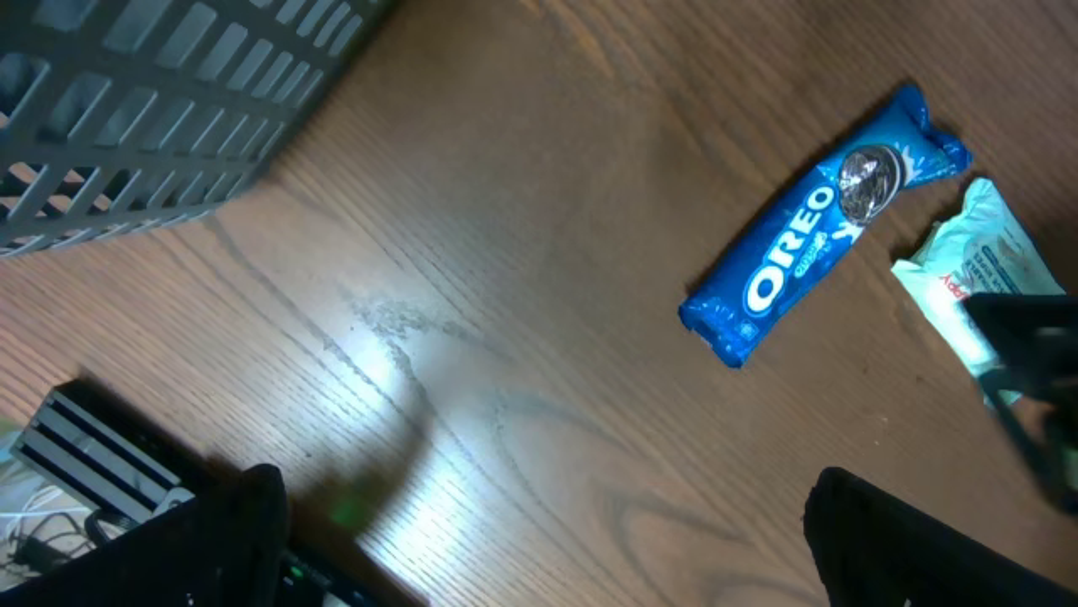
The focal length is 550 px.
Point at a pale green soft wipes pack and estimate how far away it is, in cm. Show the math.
Pixel: (979, 258)
Endpoints: (927, 318), (1029, 237)
Size in pixels = √((1029 − 927)² + (318 − 237)²) = 130 px
Actual size ≈ 8.0 cm
Distance = focal length × actual size ÷ size in pixels = 550 × 8.0 ÷ 130 = 33.8 cm
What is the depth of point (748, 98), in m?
0.345
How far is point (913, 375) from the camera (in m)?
0.373
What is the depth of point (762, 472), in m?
0.386
